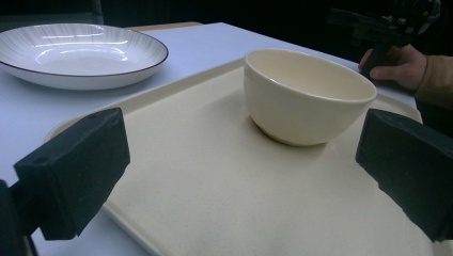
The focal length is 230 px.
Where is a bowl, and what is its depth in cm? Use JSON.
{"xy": [305, 96], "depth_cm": 16.7}
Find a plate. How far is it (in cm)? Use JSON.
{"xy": [80, 52], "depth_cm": 30.5}
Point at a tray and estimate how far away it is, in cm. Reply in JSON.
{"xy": [214, 187], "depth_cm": 16.1}
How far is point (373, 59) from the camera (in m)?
0.416
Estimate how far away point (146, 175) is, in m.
0.158
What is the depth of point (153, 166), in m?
0.166
